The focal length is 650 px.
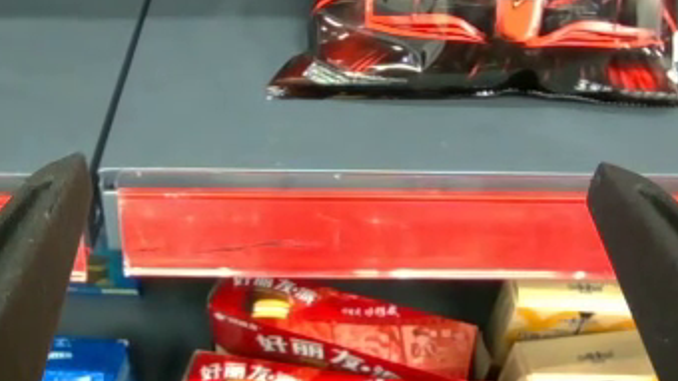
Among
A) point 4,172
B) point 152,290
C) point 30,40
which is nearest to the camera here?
point 4,172

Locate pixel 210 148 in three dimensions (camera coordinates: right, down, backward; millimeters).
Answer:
(-59, -19, -297)

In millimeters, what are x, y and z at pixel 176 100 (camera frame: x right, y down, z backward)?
(-80, -44, -317)

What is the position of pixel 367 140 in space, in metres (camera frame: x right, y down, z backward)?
(0.013, -0.023, -0.305)

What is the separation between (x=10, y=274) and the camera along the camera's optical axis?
0.287 ft

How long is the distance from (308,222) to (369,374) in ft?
0.930

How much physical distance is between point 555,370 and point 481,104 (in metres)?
0.303

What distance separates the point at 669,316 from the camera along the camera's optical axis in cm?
10.0

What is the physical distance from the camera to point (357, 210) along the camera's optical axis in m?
0.299

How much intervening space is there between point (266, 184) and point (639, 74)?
0.181m

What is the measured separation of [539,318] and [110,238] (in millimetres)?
386

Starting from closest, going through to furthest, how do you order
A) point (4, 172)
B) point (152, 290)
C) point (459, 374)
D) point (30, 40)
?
point (4, 172) → point (30, 40) → point (459, 374) → point (152, 290)

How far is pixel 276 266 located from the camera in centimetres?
31.1

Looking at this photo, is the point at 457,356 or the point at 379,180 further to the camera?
the point at 457,356

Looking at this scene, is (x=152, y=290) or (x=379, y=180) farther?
(x=152, y=290)

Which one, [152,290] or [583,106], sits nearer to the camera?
[583,106]

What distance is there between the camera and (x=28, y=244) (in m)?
0.093

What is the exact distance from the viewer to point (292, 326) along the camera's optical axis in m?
0.548

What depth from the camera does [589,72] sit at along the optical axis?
0.314 meters

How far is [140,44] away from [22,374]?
0.285m

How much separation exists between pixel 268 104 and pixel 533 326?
35.5cm

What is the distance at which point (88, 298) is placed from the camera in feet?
2.256

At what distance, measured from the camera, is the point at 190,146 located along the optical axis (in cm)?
29.7
